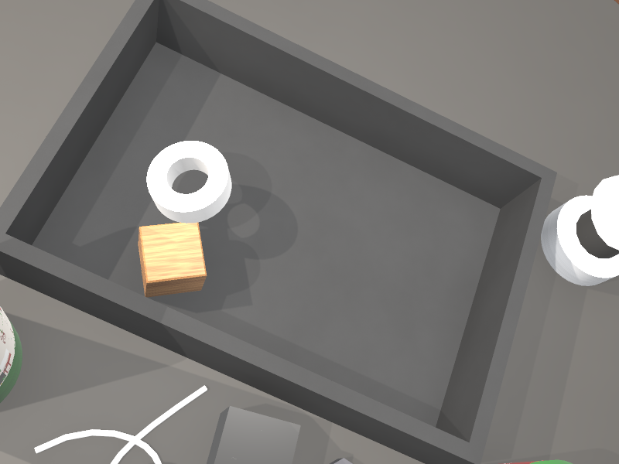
Please verify whether the lens is less than 91 centimetres from the block at (171, 258).
A) No
B) Yes
B) Yes
How far is pixel (127, 35) from me, looking through this camera?
A) 28 centimetres
B) 55 centimetres
C) 14 centimetres
B) 55 centimetres
Tell me how far it is between pixel (459, 321) and the block at (171, 258).
A) 26 centimetres
B) 54 centimetres
A) 26 centimetres
